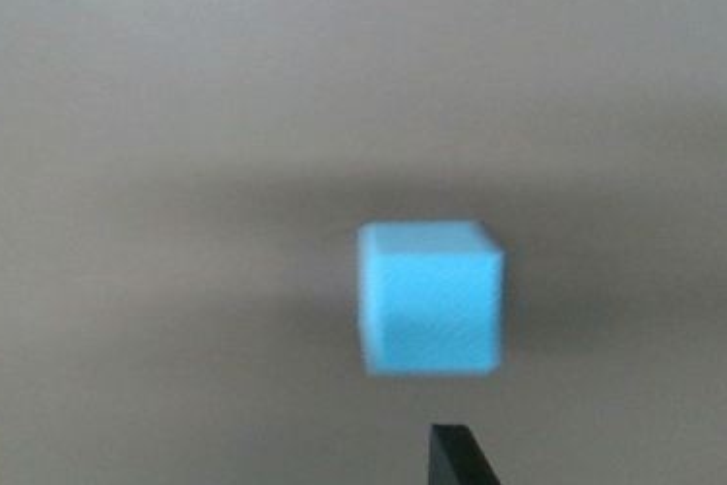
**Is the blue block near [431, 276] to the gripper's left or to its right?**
Right.

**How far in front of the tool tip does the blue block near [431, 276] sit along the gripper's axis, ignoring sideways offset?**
197 millimetres.

